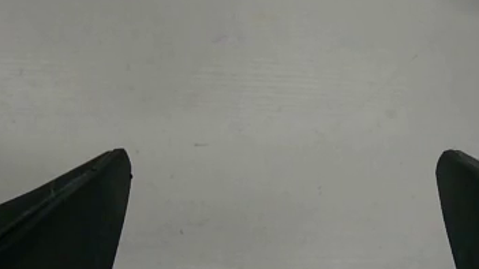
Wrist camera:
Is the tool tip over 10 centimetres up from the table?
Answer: yes
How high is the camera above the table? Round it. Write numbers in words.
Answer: forty-two centimetres
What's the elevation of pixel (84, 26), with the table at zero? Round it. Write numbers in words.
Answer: zero centimetres
